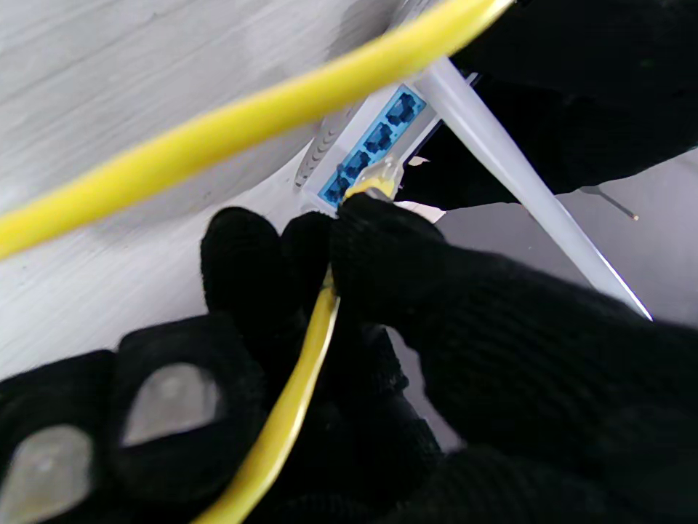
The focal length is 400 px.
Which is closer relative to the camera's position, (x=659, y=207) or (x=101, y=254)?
(x=101, y=254)

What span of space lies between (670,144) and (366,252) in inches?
5.09

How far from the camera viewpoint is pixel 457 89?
141mm

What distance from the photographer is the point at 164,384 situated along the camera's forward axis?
64 millimetres

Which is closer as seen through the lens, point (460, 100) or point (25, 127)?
point (25, 127)

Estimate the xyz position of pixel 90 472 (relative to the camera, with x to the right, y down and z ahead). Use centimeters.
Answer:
(-4.2, 3.4, 6.1)

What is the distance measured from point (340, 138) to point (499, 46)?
72 millimetres

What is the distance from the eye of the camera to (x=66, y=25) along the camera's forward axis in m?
0.102

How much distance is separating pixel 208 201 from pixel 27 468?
7.23 inches

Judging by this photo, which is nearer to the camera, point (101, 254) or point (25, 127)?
point (25, 127)

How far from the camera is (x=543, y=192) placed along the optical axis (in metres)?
0.171

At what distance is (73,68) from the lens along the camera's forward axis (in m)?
0.111

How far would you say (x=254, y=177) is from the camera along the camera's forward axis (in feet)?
0.836

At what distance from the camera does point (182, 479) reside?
61mm

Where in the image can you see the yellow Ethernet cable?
(292,407)

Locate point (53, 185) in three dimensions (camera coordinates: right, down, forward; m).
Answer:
(-0.103, -0.027, 0.131)

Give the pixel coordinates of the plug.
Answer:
[376,178]

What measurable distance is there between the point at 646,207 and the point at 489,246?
31.5 centimetres

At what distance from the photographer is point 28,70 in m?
0.101
